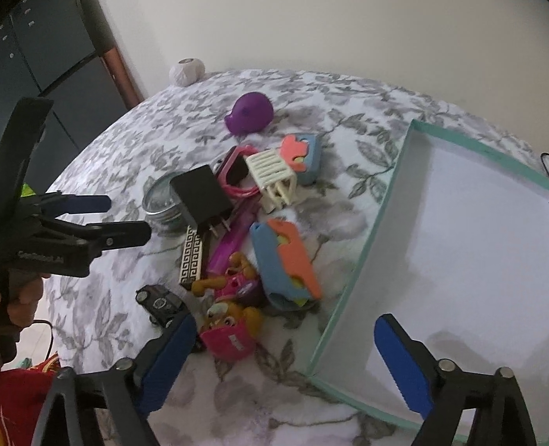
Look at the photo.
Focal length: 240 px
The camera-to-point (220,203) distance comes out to 20.3cm.
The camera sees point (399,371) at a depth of 7.1cm.
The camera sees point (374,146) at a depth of 26.1cm.
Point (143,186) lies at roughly 31.8cm from the camera.
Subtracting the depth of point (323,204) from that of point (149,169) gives 12.7cm.
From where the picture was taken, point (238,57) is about 61.9cm away.
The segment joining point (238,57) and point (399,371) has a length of 81.4cm.
